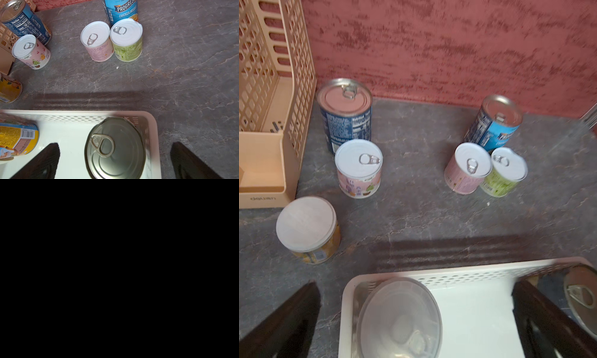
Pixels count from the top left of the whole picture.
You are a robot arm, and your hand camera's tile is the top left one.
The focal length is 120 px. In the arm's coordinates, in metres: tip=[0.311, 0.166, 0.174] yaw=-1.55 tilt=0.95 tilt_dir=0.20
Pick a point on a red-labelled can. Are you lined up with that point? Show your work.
Red-labelled can: at (115, 154)
Spot straight below the gripper: (124, 148)
Gap right in the image ≈ -0.012 m
Gap up in the image ≈ -0.006 m
Image right, in the arm's axes = (cos(yaw), sin(yaw)) = (cos(-1.55), sin(-1.55)) = (0.021, -1.000)
Image up, in the arm's axes = (-sin(yaw), cos(yaw)) = (1.000, 0.021)
Move = gap right * image right + gap up * image up = -0.012 * (0.021, -1.000) + (-0.006) * (1.000, 0.021) = (-0.006, 0.012) m
New position = tip + move = (0.311, 0.166) + (-0.006, 0.012) = (0.305, 0.178) m
Length of the move = sqrt((-0.006)^2 + 0.012^2) = 0.013 m
Lined up (within 0.02 m)? 0.013 < 0.02, so yes
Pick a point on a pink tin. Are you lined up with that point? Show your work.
Pink tin: at (97, 40)
Spot straight below the gripper: (124, 148)
Gap right in the image ≈ -0.067 m
Gap up in the image ≈ 0.210 m
Image right, in the arm's axes = (cos(yaw), sin(yaw)) = (cos(-1.55), sin(-1.55)) = (0.021, -1.000)
Image up, in the arm's axes = (-sin(yaw), cos(yaw)) = (1.000, 0.021)
Move = gap right * image right + gap up * image up = -0.067 * (0.021, -1.000) + 0.210 * (1.000, 0.021) = (0.209, 0.071) m
New position = tip + move = (0.311, 0.166) + (0.209, 0.071) = (0.520, 0.237) m
Length of the move = sqrt(0.209^2 + 0.071^2) = 0.221 m
Lined up (within 0.02 m)? 0.221 >= 0.02, so no
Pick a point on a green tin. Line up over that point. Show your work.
Green tin: at (126, 40)
Spot straight below the gripper: (124, 148)
Gap right in the image ≈ 0.003 m
Gap up in the image ≈ 0.198 m
Image right, in the arm's axes = (cos(yaw), sin(yaw)) = (cos(-1.55), sin(-1.55)) = (0.021, -1.000)
Image up, in the arm's axes = (-sin(yaw), cos(yaw)) = (1.000, 0.021)
Move = gap right * image right + gap up * image up = 0.003 * (0.021, -1.000) + 0.198 * (1.000, 0.021) = (0.198, 0.001) m
New position = tip + move = (0.311, 0.166) + (0.198, 0.001) = (0.509, 0.167) m
Length of the move = sqrt(0.198^2 + 0.001^2) = 0.198 m
Lined up to begin with (within 0.02 m)? 0.198 >= 0.02, so no
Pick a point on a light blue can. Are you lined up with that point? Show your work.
Light blue can: at (120, 3)
Spot straight below the gripper: (124, 148)
Gap right in the image ≈ -0.003 m
Gap up in the image ≈ 0.266 m
Image right, in the arm's axes = (cos(yaw), sin(yaw)) = (cos(-1.55), sin(-1.55)) = (0.021, -1.000)
Image up, in the arm's axes = (-sin(yaw), cos(yaw)) = (1.000, 0.021)
Move = gap right * image right + gap up * image up = -0.003 * (0.021, -1.000) + 0.266 * (1.000, 0.021) = (0.266, 0.009) m
New position = tip + move = (0.311, 0.166) + (0.266, 0.009) = (0.577, 0.175) m
Length of the move = sqrt(0.266^2 + 0.009^2) = 0.266 m
Lined up (within 0.02 m)? 0.266 >= 0.02, so no
